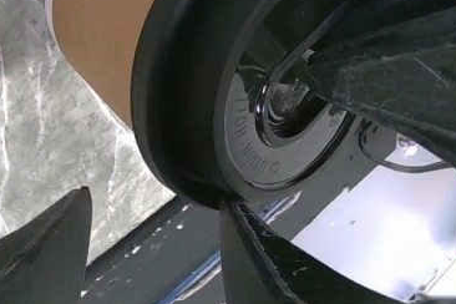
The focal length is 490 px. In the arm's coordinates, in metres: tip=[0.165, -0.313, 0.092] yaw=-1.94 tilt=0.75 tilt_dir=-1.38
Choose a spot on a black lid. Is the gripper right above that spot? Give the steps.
Black lid: pixel (231, 122)
Going straight down, the gripper lands at: (38, 109)
Gap right in the picture ≈ 0.009 m
Gap up in the picture ≈ 0.033 m (measured parallel to the ground, though from here the point appears below the landing spot)
Picture right, in the arm's axes = (cos(yaw), sin(yaw)) = (cos(-1.94), sin(-1.94)) = (-0.361, -0.933)
Picture up, in the arm's axes = (-sin(yaw), cos(yaw)) = (0.933, -0.361)
Move = gap right * picture right + gap up * picture up = 0.009 * (-0.361, -0.933) + 0.033 * (0.933, -0.361) = (0.028, -0.020) m
Goal = tip + move = (0.165, -0.313) + (0.028, -0.020) = (0.193, -0.333) m
Length of the move = sqrt(0.028^2 + (-0.020)^2) = 0.034 m
Lined up (within 0.02 m)? 0.034 >= 0.02, so no
